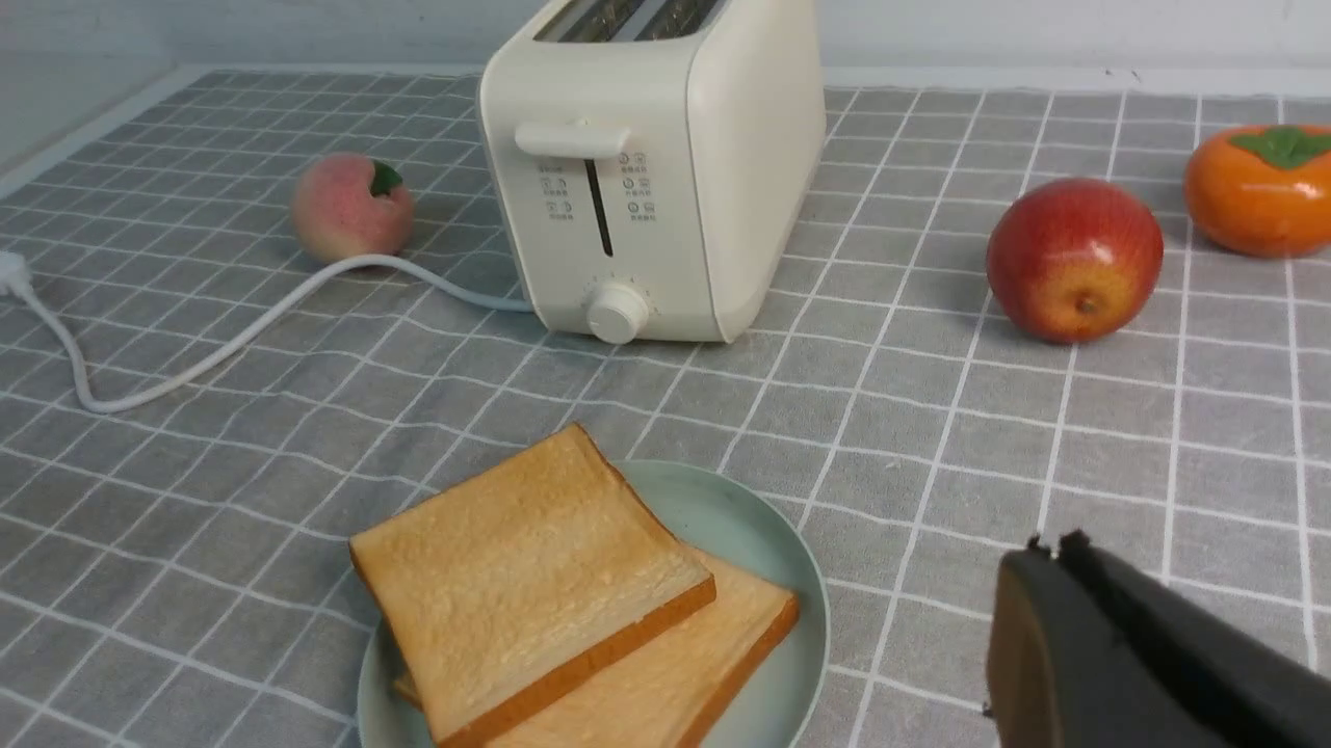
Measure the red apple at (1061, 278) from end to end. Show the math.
True size: about 8.0 cm
Opposite edges: (1028, 332), (1118, 187)
Size in pixels = sqrt((1118 - 1028)^2 + (332 - 187)^2) = 171 px
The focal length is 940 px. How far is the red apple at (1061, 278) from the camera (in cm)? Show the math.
Depth = focal length * true size / size in pixels = 940 * 8.0 / 171 = 44.0 cm
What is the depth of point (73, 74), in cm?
116.3
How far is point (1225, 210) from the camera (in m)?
0.501
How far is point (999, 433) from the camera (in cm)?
45.0
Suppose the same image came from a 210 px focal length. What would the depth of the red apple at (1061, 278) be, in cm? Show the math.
Depth = focal length * true size / size in pixels = 210 * 8.0 / 171 = 9.8 cm
